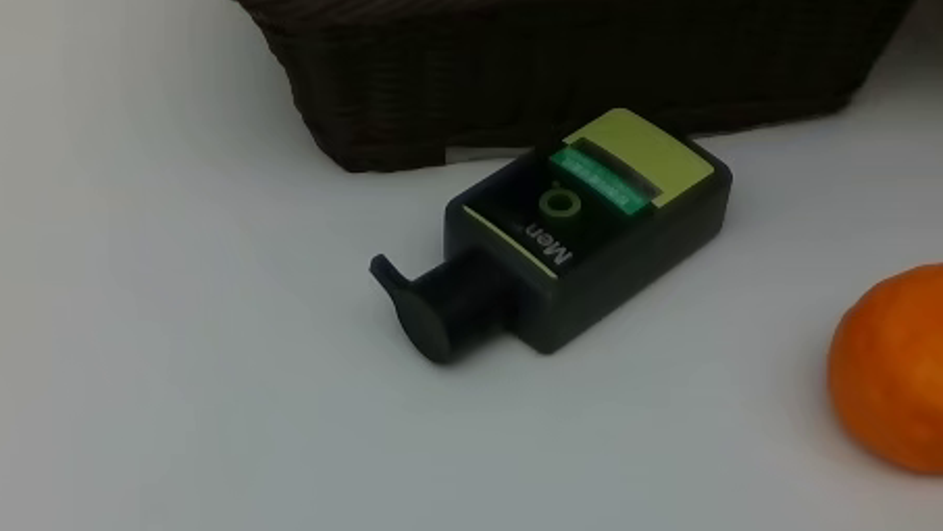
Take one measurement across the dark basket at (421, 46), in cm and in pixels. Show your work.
Actual size ≈ 24.5 cm
Edge pixels: (271, 45), (883, 45)
Size in the image = 883 - 271 = 612 px
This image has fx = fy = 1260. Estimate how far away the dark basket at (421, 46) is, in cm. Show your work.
Depth = focal length · actual size / size in the image = 1260 · 24.5 / 612 = 50.4 cm
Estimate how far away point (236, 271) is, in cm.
50.2
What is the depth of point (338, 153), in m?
0.525
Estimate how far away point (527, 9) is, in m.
0.464
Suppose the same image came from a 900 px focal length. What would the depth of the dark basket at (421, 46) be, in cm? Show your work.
Depth = focal length · actual size / size in the image = 900 · 24.5 / 612 = 36.0 cm
